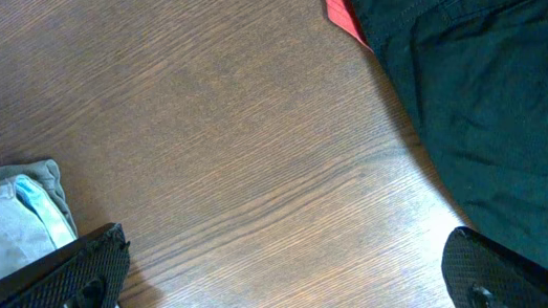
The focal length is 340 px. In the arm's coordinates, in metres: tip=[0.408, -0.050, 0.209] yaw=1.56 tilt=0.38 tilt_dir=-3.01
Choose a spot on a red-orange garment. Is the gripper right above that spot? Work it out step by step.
Red-orange garment: at (341, 9)
Where the gripper would land: (299, 143)
Error right in the picture ≈ 0.036 m
Error up in the picture ≈ 0.117 m
Picture right, in the arm's axes = (cos(yaw), sin(yaw)) = (cos(1.56), sin(1.56)) = (0.011, 1.000)
Picture up, in the arm's axes = (-sin(yaw), cos(yaw)) = (-1.000, 0.011)
Move = error right · picture right + error up · picture up = 0.036 · (0.011, 1.000) + 0.117 · (-1.000, 0.011) = (-0.117, 0.037) m
Goal = tip + move = (0.408, -0.050) + (-0.117, 0.037) = (0.291, -0.013) m
Distance to move = √((-0.117)² + 0.037²) = 0.123 m
Lined up (within 0.02 m)? 0.123 ≥ 0.02, so no
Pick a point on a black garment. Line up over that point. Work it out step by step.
Black garment: at (489, 13)
Where the gripper would land: (299, 143)
Error right in the picture ≈ 0.146 m
Error up in the picture ≈ 0.108 m
Picture right, in the arm's axes = (cos(yaw), sin(yaw)) = (cos(1.56), sin(1.56)) = (0.011, 1.000)
Picture up, in the arm's axes = (-sin(yaw), cos(yaw)) = (-1.000, 0.011)
Move = error right · picture right + error up · picture up = 0.146 · (0.011, 1.000) + 0.108 · (-1.000, 0.011) = (-0.106, 0.147) m
Goal = tip + move = (0.408, -0.050) + (-0.106, 0.147) = (0.302, 0.097) m
Distance to move = √((-0.106)² + 0.147²) = 0.181 m
Already lined up (within 0.02 m)? 0.181 ≥ 0.02, so no
